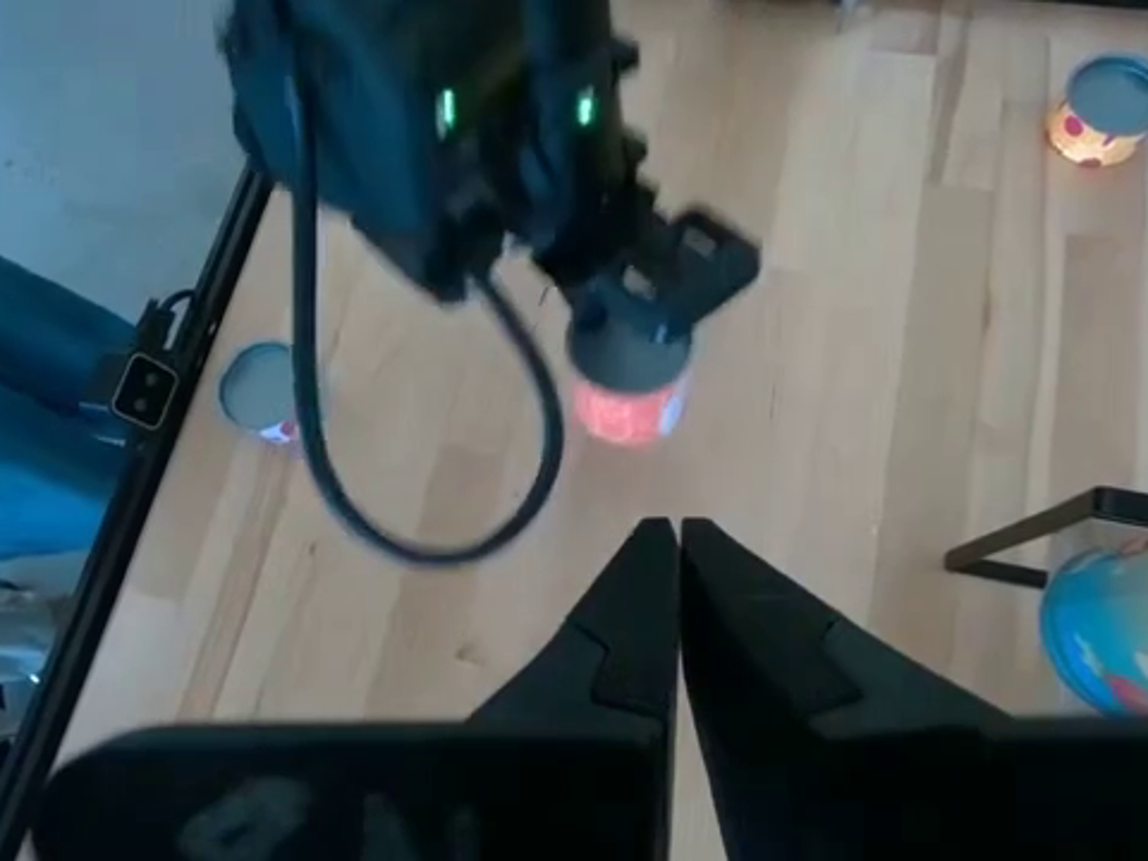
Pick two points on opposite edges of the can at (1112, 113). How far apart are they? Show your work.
Actual size ≈ 6.1 cm
Edge pixels: (1072, 76), (1141, 140)
Size in pixels = √((1141 - 1072)² + (140 - 76)²) = 94 px
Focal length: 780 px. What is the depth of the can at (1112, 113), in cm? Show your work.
Depth = focal length × actual size / size in pixels = 780 × 6.1 / 94 = 50.6 cm
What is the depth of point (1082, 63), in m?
0.550
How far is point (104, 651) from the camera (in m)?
0.502
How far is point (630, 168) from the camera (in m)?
0.313
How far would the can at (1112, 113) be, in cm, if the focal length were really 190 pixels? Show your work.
Depth = focal length × actual size / size in pixels = 190 × 6.1 / 94 = 12.3 cm
